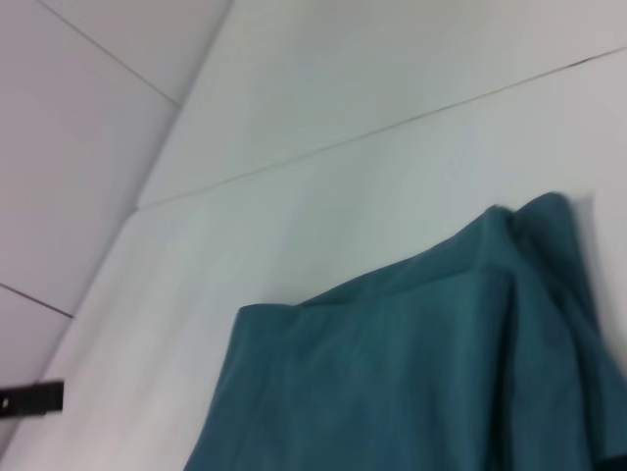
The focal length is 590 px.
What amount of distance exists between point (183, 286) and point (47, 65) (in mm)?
470

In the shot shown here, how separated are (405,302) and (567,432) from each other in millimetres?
141

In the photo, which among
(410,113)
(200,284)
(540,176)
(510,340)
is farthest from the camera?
(200,284)

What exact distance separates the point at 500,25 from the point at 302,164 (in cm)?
22.5

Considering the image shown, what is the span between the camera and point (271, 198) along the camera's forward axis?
0.612m

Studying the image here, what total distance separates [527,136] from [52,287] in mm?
718

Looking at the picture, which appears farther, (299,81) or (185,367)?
(299,81)

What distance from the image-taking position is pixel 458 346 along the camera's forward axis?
34.5 cm

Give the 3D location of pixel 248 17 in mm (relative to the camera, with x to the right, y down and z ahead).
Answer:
(-120, -372, 1007)

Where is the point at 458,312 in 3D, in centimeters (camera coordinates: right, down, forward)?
(8.3, 4.5, 35.8)

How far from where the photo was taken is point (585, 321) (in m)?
0.293

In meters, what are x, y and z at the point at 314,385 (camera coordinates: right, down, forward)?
(-0.003, 0.102, 0.413)

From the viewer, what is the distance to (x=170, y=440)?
0.520 metres

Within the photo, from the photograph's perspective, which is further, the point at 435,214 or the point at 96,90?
the point at 96,90

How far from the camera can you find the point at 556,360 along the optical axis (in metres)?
0.292

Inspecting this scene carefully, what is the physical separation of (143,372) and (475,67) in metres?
0.439

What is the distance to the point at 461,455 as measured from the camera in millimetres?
308

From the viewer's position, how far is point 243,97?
0.826 m

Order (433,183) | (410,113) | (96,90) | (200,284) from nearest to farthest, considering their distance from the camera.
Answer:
(433,183) < (410,113) < (200,284) < (96,90)

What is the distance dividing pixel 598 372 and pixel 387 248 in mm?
186

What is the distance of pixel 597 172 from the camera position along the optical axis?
339mm

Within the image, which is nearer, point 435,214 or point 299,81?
point 435,214

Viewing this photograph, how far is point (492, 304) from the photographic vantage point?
1.127ft
